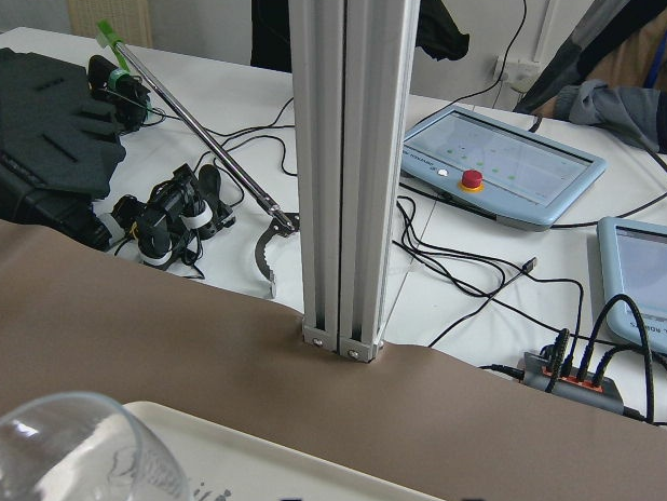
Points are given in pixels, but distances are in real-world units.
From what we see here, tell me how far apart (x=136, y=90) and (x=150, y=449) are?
82.3 centimetres

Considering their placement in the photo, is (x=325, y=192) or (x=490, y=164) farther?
(x=490, y=164)

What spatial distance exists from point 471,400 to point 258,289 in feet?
1.023

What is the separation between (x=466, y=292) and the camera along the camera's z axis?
63.1 cm

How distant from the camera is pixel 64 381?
1.362ft

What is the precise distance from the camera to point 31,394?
40.5 cm

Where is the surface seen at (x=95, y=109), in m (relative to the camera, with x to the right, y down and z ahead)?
(-0.343, -0.203, 0.721)

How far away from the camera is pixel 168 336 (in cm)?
45.0

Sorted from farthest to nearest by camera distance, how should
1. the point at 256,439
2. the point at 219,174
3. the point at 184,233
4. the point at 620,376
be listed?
the point at 219,174
the point at 184,233
the point at 620,376
the point at 256,439

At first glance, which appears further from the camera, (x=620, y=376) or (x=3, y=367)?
(x=620, y=376)

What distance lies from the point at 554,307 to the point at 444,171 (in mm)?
270

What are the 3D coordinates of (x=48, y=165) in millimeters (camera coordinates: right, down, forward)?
(-350, -104, 614)

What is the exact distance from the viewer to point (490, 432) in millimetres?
382

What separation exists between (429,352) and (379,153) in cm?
20.9

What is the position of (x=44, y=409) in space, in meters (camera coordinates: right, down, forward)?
(-0.106, 0.058, 0.184)

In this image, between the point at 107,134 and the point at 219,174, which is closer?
the point at 107,134

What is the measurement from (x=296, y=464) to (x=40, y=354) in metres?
0.248

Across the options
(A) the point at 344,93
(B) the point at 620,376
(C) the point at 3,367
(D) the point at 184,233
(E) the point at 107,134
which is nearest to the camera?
(A) the point at 344,93

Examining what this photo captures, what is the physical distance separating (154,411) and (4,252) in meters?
0.279

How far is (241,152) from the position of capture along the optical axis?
871 millimetres

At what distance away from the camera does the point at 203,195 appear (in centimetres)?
63.0

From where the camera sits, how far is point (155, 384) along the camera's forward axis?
0.414 metres

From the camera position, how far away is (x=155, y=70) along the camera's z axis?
43.72 inches
